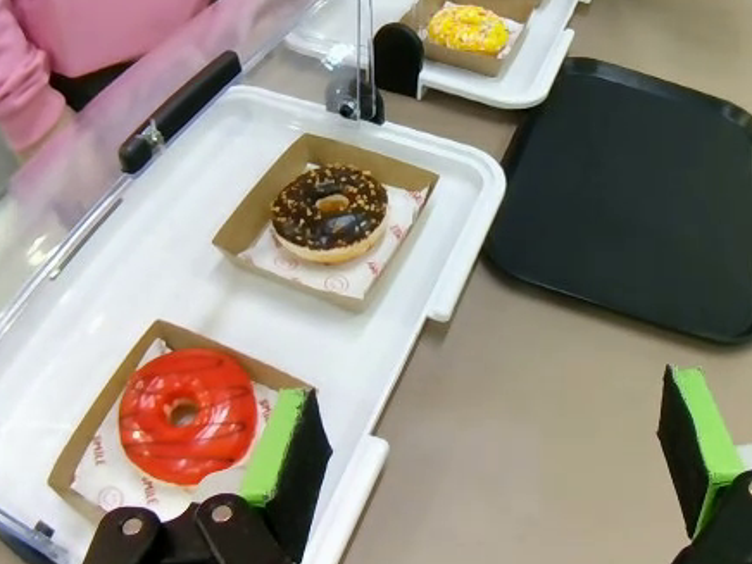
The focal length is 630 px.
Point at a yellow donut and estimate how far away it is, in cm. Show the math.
Position in the image: (466, 28)
Opposite edges: (430, 23), (507, 33)
Span in the image = √((507 − 430)² + (33 − 23)²) = 78 px
Physical span ≈ 8.8 cm
Depth = focal length × physical span ÷ span in the image = 630 × 8.8 ÷ 78 = 71.1 cm
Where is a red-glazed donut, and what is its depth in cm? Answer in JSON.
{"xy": [187, 404], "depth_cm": 35.6}
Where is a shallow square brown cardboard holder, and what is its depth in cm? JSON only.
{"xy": [237, 235], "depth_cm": 46.5}
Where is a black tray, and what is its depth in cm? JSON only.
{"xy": [635, 213], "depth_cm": 55.8}
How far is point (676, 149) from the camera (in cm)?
62.9
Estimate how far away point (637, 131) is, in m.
0.64
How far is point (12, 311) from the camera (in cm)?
22.1
